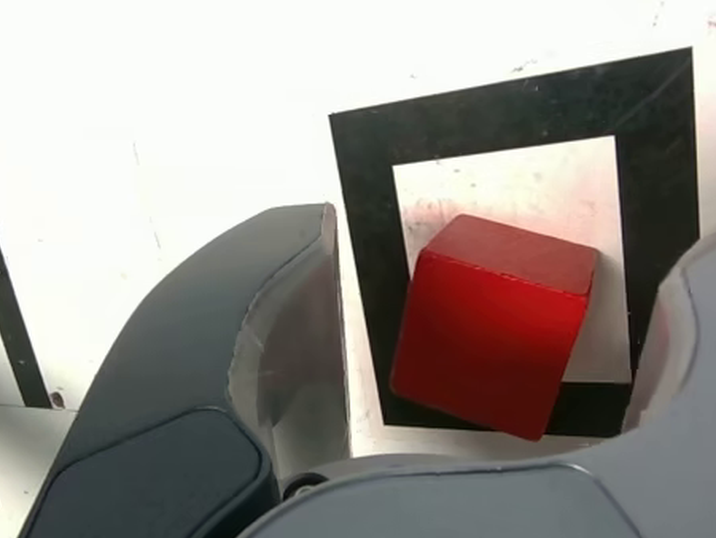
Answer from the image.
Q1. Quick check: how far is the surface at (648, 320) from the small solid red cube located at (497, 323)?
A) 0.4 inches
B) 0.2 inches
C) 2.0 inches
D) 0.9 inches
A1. C) 2.0 inches

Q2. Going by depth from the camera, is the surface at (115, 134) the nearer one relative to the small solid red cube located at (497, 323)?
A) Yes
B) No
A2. B) No

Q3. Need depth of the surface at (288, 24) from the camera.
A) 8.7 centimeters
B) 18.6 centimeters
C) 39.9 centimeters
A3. B) 18.6 centimeters

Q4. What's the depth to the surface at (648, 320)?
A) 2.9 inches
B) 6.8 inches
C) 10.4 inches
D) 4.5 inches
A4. B) 6.8 inches

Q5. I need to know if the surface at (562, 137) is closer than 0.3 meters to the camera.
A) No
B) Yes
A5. B) Yes

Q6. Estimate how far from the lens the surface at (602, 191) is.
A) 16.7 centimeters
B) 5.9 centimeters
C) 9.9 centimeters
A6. A) 16.7 centimeters

